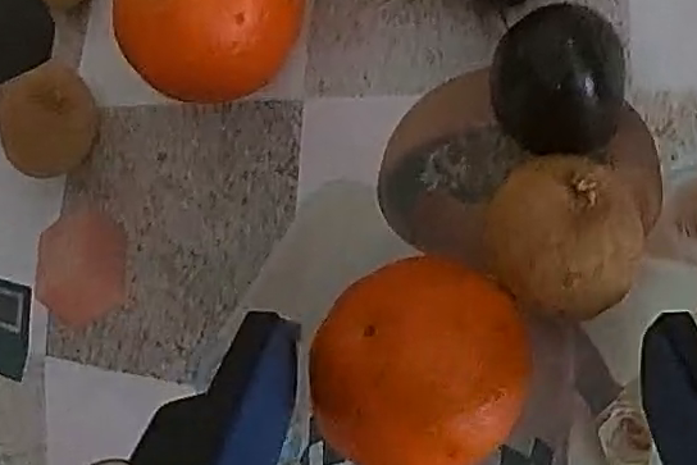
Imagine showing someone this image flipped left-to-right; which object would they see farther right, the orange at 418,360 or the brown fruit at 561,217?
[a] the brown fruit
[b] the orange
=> [b]
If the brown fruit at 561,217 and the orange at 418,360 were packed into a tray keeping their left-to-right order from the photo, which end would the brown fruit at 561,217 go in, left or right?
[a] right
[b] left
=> [a]
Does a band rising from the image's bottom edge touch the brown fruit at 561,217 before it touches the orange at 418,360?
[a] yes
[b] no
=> [b]
